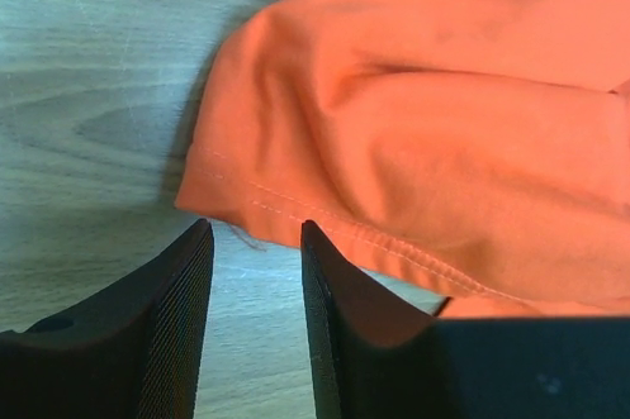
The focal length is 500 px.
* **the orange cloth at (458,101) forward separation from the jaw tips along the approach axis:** 0.05 m.
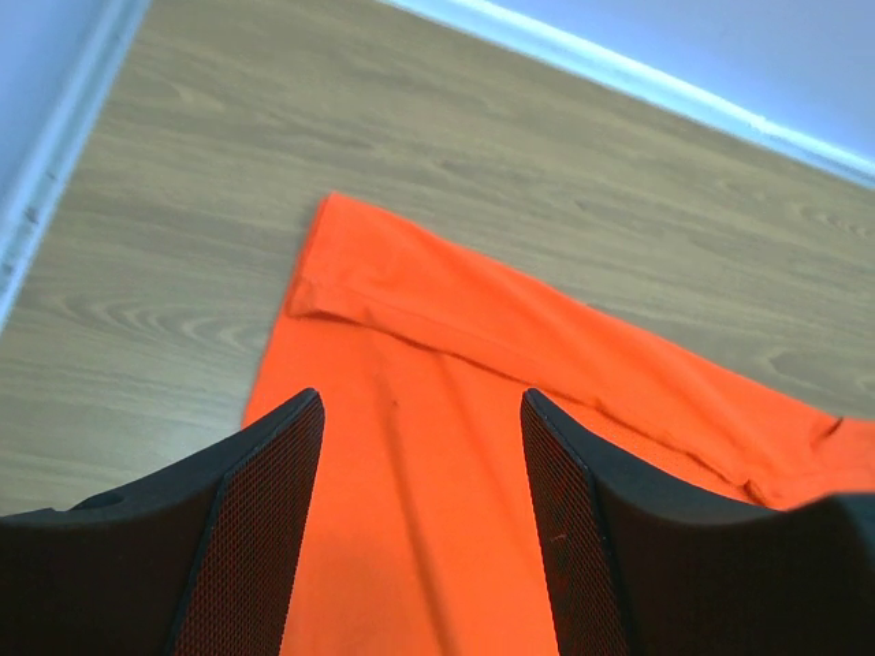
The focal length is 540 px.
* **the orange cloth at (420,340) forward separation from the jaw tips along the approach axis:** 0.14 m.
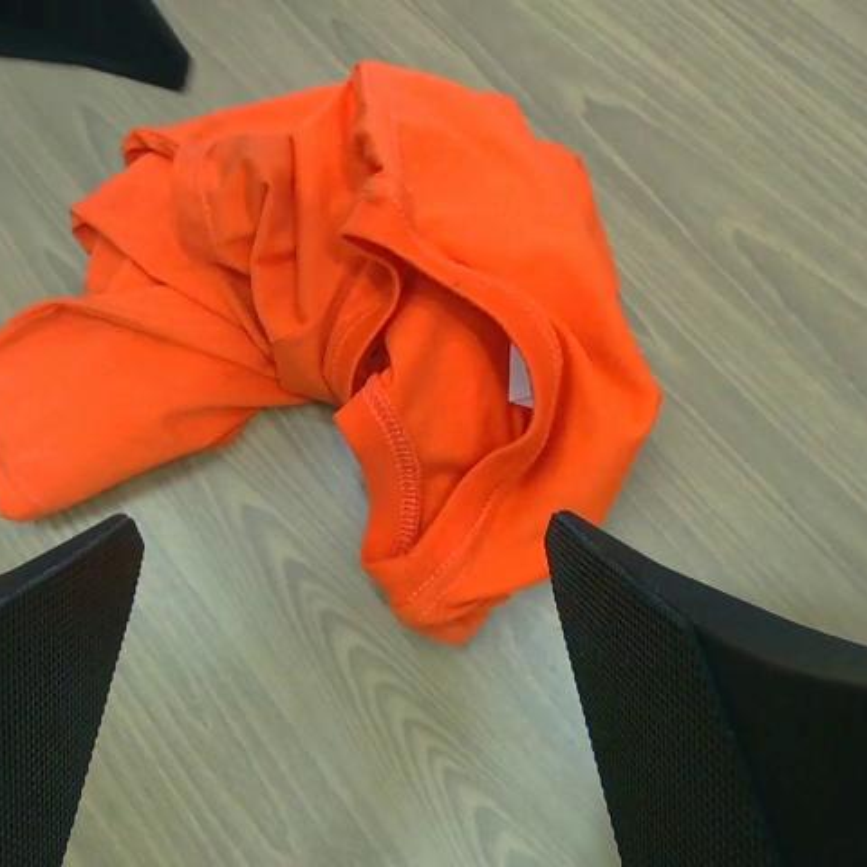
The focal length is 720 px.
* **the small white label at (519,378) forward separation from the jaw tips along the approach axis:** 0.13 m.
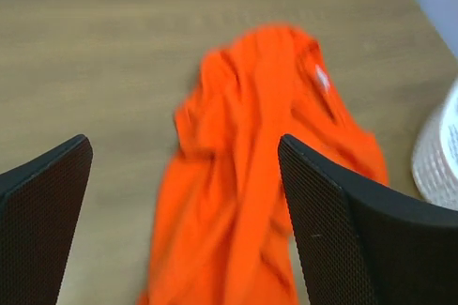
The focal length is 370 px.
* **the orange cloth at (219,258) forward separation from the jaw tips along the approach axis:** 0.02 m.
